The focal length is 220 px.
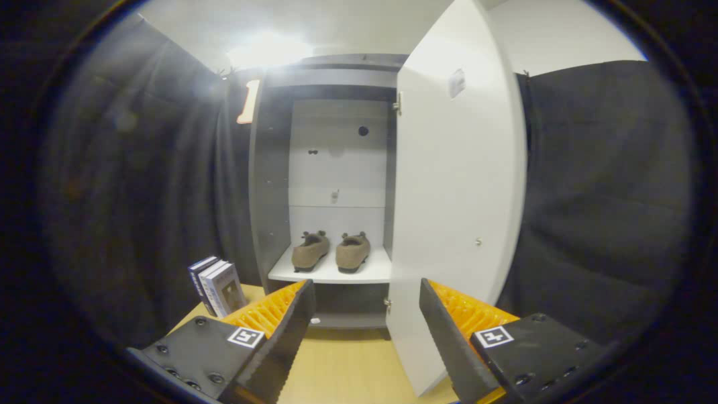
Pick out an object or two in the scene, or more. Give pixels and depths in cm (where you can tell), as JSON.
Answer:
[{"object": "white shelf", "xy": [329, 274], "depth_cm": 56.6}, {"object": "wooden worktop", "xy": [343, 376]}]

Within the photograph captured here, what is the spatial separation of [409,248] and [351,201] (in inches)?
15.78

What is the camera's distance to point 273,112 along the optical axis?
1.811 feet

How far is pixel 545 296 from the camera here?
2.110 feet

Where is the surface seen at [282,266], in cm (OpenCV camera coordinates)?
(-22.4, 21.4, 59.1)

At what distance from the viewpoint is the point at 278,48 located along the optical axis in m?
0.937

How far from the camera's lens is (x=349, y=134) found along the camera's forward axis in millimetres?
762

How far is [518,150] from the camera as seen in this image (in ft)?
0.514

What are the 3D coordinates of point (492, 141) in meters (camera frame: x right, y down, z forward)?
(0.134, -0.070, 0.185)

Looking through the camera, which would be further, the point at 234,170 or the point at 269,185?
the point at 234,170

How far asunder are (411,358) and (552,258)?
814mm

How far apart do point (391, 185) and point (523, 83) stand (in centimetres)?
99.1

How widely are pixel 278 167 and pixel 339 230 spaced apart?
1.118 feet

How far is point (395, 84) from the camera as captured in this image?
0.477 m

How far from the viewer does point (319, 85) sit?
1.565 feet

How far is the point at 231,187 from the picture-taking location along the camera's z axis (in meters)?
0.998

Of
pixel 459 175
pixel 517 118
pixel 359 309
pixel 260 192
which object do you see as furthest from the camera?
pixel 359 309
